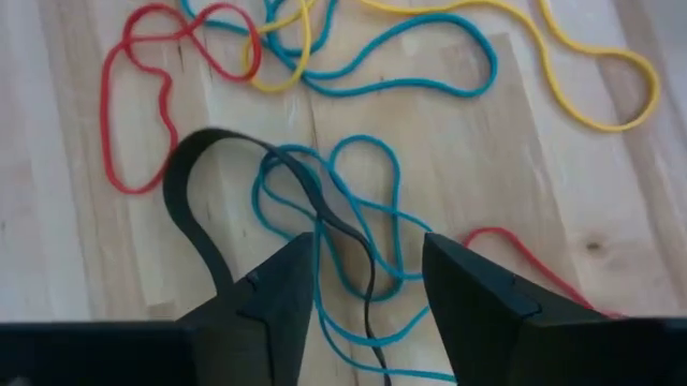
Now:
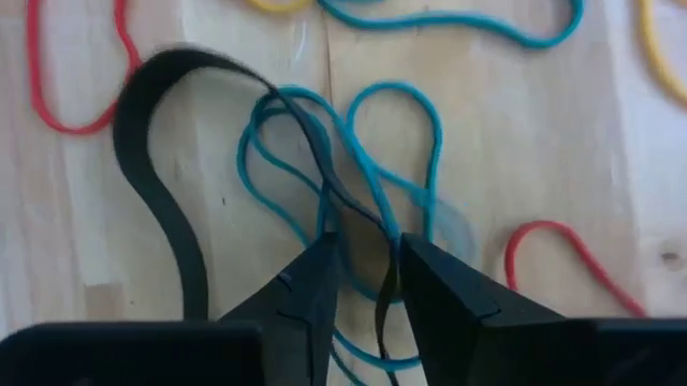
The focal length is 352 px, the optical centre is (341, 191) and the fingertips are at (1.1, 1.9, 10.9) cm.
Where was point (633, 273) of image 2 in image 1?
[565, 263]
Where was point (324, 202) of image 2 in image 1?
[319, 227]
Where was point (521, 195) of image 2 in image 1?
[467, 208]
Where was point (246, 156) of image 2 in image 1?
[258, 198]
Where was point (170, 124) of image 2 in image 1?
[202, 180]
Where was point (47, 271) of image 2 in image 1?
[120, 294]
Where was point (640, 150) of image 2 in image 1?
[559, 165]
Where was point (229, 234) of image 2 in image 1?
[250, 257]
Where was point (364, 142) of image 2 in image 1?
[345, 179]
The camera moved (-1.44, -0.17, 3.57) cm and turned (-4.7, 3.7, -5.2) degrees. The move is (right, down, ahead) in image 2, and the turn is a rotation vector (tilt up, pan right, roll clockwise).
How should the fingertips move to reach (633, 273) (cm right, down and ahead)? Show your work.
In image 1: (565, 263)
Lens distortion: small
Without the rotation = (565, 263) rotated by (4.7, -3.7, 5.2) degrees = (526, 249)
Shift in x = 526 - 633 = -107 px
Pixels from centre = 526 - 341 = 185 px
Depth = (focal length × move right - pixels from centre × move ahead) / shift = (352 × (-1.44) - 185 × 3.57) / (-107) = (-506.88 - 660.45) / (-107) = -1167.33 / (-107) = 10.9 cm
Right of the camera ≈ 9.2 cm
Down from the camera ≈ 2.6 cm
Offset = (right, down, depth) - fingertips = (9.2, 2.6, 10.9) - (1.1, 1.9, 10.9) = (8.1, 0.7, 0.0) cm
Would closing now pinch that exact spot? no
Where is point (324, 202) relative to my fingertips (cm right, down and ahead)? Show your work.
In image 1: (319, 227)
Lens distortion: small
Without the rotation = (319, 227) rotated by (4.7, -3.7, 5.2) degrees = (294, 195)
Shift in x = 294 - 324 = -30 px
Pixels from centre = 294 - 341 = -47 px
Depth = (focal length × move right - pixels from centre × move ahead) / shift = (352 × (-1.44) - (-47) × 3.57) / (-30) = (-506.88 - (-167.79)) / (-30) = -339.09 / (-30) = 11.3 cm
Right of the camera = (x - centre x) × depth / focal length = (324 - 341) × 11.3 / 352 = -0.5 cm
Down from the camera = (y - centre y) × depth / focal length = (202 - 191) × 11.3 / 352 = 0.4 cm
Offset = (right, down, depth) - fingertips = (-0.5, 0.4, 11.3) - (1.1, 1.9, 10.9) = (-1.6, -1.5, 0.4) cm
Would closing now pinch that exact spot? maybe
